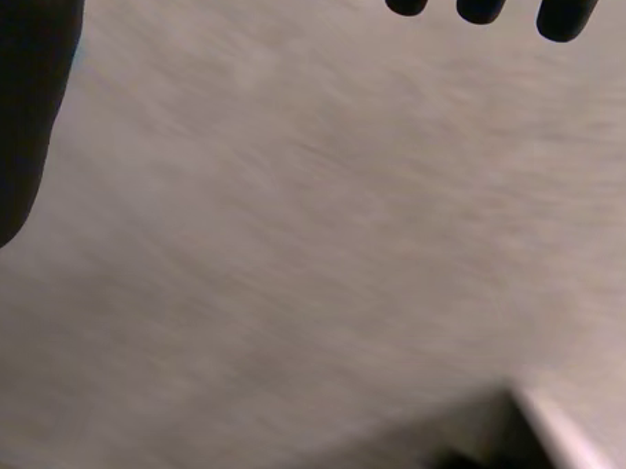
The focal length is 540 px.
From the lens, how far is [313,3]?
23.61 inches

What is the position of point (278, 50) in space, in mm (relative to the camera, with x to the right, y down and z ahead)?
(-40, -216, 623)

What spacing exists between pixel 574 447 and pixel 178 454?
28.50 inches

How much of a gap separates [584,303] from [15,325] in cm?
91.8

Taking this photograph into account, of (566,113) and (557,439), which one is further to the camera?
(557,439)

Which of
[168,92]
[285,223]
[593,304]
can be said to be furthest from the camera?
[593,304]

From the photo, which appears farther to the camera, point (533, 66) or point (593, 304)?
point (593, 304)

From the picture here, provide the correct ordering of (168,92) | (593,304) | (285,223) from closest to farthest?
(168,92) < (285,223) < (593,304)

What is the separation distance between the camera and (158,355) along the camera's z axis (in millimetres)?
862

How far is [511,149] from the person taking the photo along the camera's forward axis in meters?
0.750

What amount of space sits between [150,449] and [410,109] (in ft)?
2.452

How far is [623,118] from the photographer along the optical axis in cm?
75.2

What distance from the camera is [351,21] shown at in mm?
618

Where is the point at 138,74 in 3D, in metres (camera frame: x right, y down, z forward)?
(-0.202, -0.184, 0.614)

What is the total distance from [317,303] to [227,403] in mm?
259

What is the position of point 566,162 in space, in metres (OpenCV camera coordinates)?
(0.365, -0.103, 0.778)

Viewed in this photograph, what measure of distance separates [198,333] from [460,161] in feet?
1.537

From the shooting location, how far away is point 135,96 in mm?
627

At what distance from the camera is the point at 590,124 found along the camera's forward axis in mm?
747

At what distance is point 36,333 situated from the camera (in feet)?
2.634

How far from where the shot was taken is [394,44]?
0.642 m

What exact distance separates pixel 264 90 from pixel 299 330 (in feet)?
1.317

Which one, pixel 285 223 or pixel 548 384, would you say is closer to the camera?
pixel 285 223
